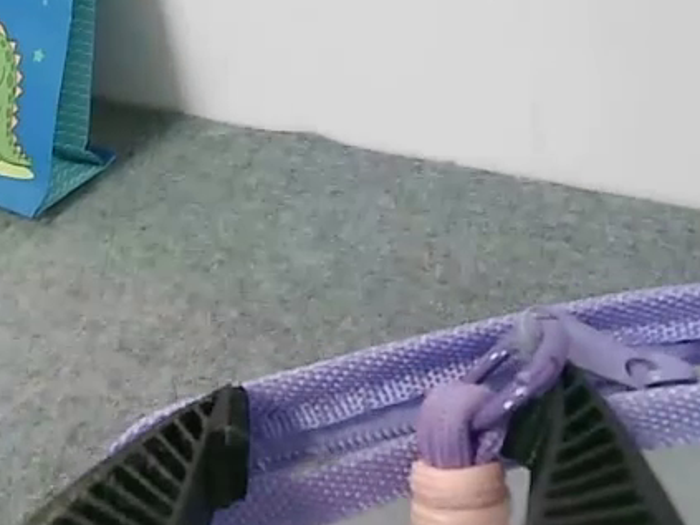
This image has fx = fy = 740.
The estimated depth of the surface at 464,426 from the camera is one hundred seventeen millimetres.
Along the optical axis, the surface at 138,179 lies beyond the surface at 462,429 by two hundred ninety-one millimetres.
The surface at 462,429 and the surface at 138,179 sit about three hundred twenty-nine millimetres from each other.
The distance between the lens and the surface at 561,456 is one hundred four millimetres.
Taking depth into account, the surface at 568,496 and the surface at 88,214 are three hundred forty-six millimetres apart.
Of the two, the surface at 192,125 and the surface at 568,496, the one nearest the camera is the surface at 568,496.
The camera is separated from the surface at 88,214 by three hundred ninety-four millimetres.
